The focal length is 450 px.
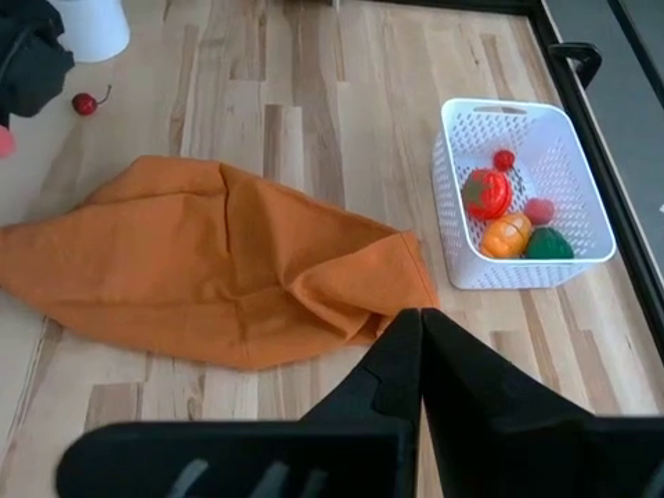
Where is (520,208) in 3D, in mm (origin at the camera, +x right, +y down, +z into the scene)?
(219, -47, 501)

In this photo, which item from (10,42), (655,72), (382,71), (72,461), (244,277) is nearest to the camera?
(72,461)

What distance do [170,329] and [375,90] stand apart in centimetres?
37.8

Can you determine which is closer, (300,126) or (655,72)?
(300,126)

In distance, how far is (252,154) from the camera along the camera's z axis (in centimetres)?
51.2

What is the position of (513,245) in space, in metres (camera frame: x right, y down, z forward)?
(0.186, -0.003, 0.443)

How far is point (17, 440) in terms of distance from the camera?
367 millimetres

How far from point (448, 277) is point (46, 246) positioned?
363 mm

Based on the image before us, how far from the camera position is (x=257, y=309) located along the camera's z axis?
0.411 m

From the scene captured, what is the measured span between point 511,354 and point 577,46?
47.0 centimetres

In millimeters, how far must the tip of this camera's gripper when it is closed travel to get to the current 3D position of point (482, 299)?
365

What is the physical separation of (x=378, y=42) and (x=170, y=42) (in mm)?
268

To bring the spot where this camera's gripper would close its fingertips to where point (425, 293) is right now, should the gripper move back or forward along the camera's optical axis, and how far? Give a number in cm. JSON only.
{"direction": "forward", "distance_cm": 28.4}

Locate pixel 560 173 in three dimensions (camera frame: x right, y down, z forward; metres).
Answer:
(0.250, -0.082, 0.467)

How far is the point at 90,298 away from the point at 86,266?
0.027 m

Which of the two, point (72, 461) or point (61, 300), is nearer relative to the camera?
point (72, 461)

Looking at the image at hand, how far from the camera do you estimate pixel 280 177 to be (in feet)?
1.639

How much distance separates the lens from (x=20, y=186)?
470 millimetres

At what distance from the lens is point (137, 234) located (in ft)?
1.383

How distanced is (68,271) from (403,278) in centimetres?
28.1

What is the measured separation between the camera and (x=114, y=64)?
21.95 inches

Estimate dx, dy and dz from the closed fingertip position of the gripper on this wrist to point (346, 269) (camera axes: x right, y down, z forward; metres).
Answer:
(-0.010, -0.002, 0.278)

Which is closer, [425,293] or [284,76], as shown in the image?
[425,293]

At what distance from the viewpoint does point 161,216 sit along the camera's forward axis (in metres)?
0.435

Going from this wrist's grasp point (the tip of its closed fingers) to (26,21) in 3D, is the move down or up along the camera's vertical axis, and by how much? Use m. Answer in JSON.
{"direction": "up", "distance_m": 0.169}

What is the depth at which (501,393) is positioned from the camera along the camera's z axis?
63 mm

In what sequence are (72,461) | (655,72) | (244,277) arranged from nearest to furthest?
(72,461), (244,277), (655,72)
